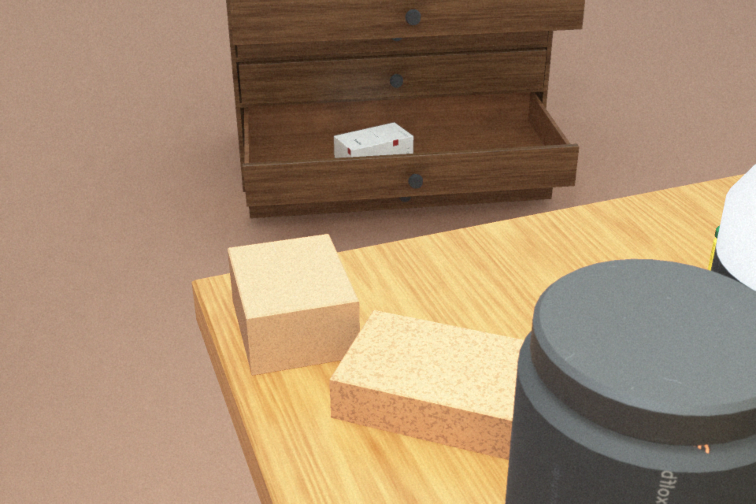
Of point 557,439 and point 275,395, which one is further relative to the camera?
point 275,395

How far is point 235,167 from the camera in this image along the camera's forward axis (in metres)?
2.173

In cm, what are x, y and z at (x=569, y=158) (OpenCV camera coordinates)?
(36.4, -17.7, 181.8)

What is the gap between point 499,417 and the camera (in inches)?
15.79

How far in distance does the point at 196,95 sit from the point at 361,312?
2134 millimetres

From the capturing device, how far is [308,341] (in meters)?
0.460

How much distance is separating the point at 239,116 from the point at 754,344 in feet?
5.781

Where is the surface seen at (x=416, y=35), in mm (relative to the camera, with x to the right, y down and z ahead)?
(68, -386, 1712)

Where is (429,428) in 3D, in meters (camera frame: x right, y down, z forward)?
(0.022, 0.077, 0.417)

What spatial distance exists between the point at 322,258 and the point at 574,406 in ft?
0.739

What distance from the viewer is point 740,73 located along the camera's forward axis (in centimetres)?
265.5

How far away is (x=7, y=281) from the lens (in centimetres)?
177.2

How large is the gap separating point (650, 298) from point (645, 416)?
0.177 ft

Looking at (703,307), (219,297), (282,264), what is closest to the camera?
(703,307)

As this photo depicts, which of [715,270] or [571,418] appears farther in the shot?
[715,270]

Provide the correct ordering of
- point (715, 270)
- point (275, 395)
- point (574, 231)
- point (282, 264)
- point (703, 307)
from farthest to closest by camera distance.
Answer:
1. point (574, 231)
2. point (282, 264)
3. point (275, 395)
4. point (715, 270)
5. point (703, 307)

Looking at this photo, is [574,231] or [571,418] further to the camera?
[574,231]

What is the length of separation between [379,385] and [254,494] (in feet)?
3.114

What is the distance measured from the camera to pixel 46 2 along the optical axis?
3.260 m

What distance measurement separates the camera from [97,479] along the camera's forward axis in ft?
4.383

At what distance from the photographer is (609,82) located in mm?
2606

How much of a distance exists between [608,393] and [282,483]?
0.175 metres

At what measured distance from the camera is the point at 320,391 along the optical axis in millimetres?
452
